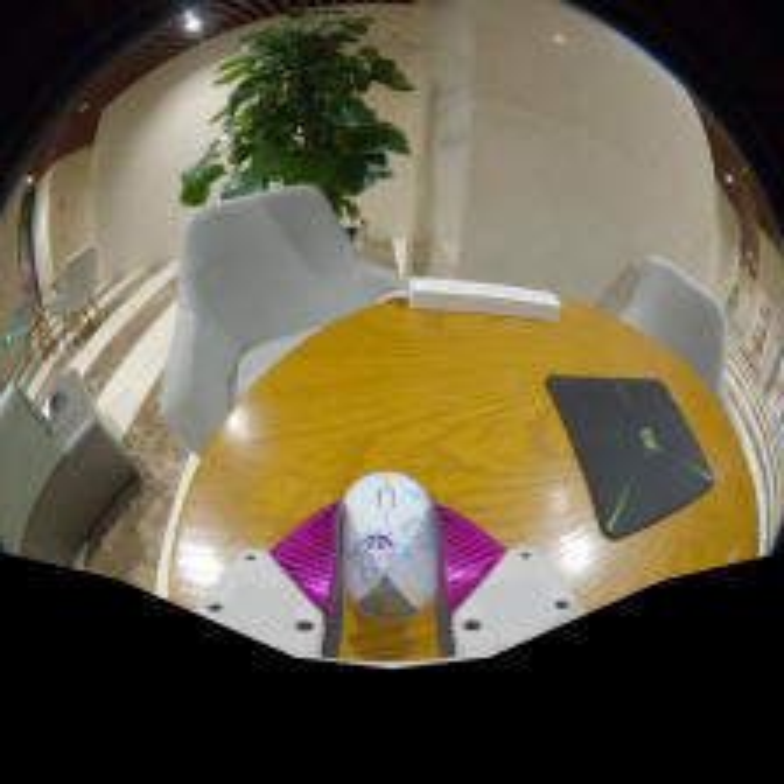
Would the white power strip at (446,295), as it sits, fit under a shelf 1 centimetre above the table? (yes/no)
No

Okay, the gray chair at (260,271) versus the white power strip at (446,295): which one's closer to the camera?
The white power strip

